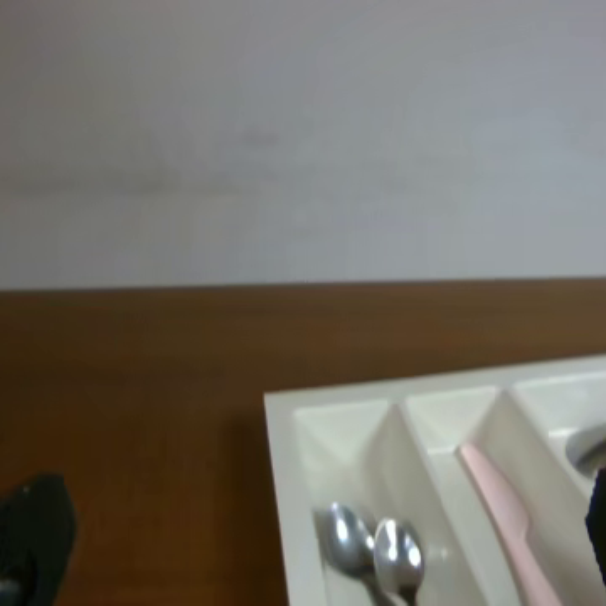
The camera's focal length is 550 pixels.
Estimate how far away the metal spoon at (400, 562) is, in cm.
30.3
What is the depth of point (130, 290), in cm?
63.2
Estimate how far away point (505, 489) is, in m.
0.368
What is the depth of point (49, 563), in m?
0.088
